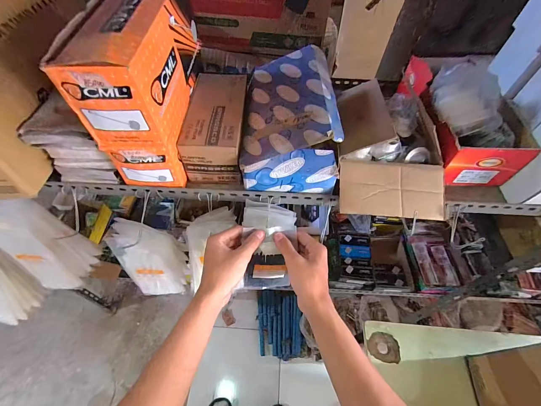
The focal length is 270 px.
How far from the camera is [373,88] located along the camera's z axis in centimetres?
56.8

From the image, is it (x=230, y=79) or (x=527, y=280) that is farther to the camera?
(x=527, y=280)

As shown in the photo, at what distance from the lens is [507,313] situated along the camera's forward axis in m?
1.255

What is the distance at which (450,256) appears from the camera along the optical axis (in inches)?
39.64

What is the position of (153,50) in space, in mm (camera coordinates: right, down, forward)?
(-168, -220, 383)

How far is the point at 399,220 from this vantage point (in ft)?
3.499

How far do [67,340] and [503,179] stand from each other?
70.81 inches

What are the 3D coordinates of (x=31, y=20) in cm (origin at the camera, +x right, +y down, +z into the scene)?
(-46.2, -35.4, 51.4)

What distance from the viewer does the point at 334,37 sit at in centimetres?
91.3

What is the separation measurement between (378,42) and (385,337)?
43.23 inches

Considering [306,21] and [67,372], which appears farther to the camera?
[67,372]

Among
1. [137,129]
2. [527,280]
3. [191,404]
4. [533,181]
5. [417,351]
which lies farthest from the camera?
[191,404]

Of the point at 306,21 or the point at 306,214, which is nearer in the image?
the point at 306,21

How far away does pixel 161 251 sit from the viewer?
0.566 metres

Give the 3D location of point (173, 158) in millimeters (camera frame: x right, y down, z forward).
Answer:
(-174, -79, 475)

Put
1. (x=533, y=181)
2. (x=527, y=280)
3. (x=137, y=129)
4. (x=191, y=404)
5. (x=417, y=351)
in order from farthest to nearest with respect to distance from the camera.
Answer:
(x=191, y=404)
(x=527, y=280)
(x=417, y=351)
(x=533, y=181)
(x=137, y=129)

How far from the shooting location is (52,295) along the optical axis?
1.384 meters

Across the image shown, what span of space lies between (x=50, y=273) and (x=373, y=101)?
0.866m

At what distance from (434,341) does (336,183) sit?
52.0cm

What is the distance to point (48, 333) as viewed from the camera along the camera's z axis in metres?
1.291

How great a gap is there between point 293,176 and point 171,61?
0.282 metres

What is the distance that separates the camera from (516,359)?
0.518 metres

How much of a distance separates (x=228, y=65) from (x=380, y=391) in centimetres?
84.7
